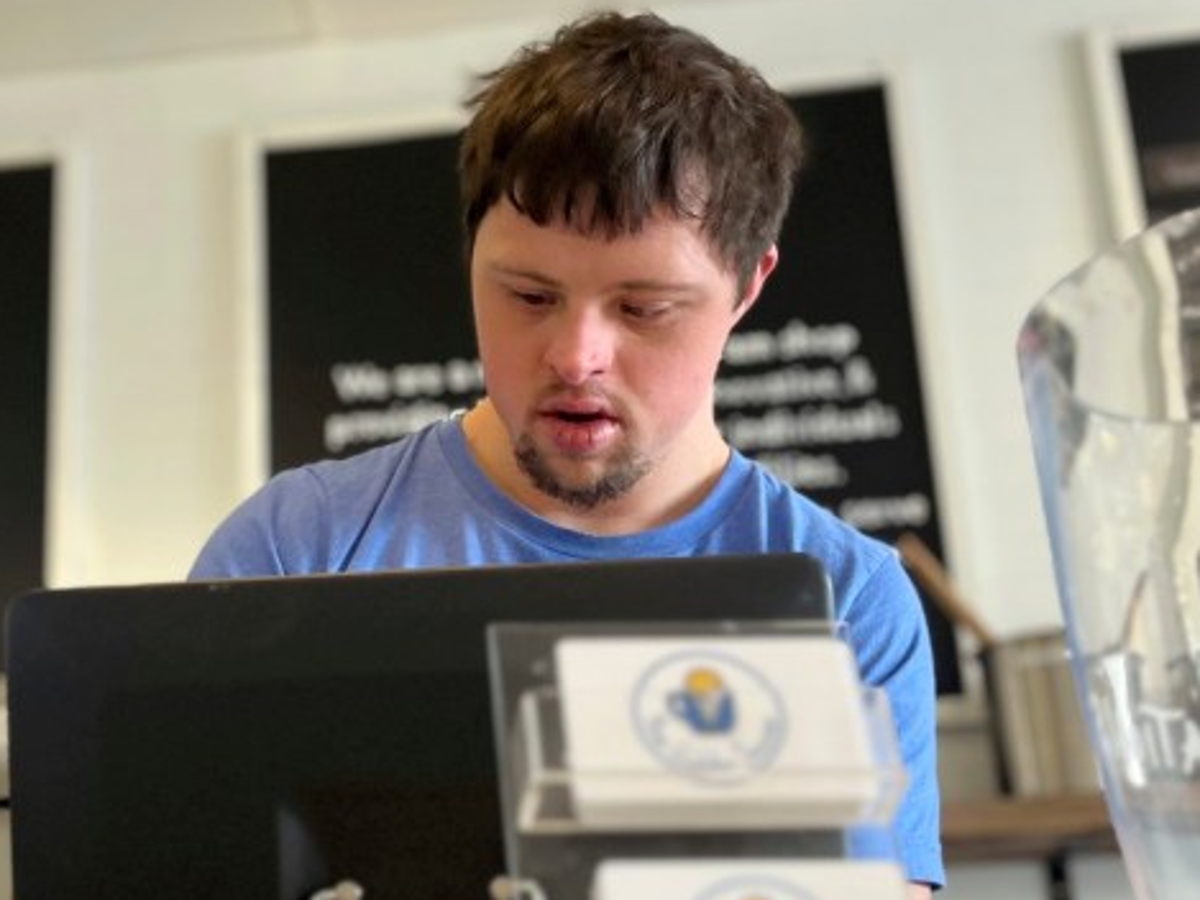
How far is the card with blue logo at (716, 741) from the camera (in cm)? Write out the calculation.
Edges: (562, 733), (869, 725)
Real size ≈ 9.3 cm
Apparent size = √((869 − 562)² + (733 − 725)²) = 307 px
Focal length ≈ 1870 px
Depth = focal length × real size ÷ apparent size = 1870 × 9.3 ÷ 307 = 56.6 cm
